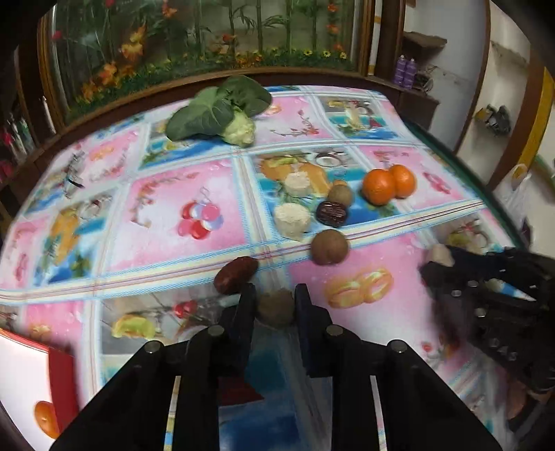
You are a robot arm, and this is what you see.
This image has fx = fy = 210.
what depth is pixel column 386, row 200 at 16.5 cm.
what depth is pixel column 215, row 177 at 19.6 cm.
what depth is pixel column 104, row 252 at 13.9 cm.
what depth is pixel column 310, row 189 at 17.4 cm.
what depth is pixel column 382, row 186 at 15.8 cm.
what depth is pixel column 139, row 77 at 65.7 cm.
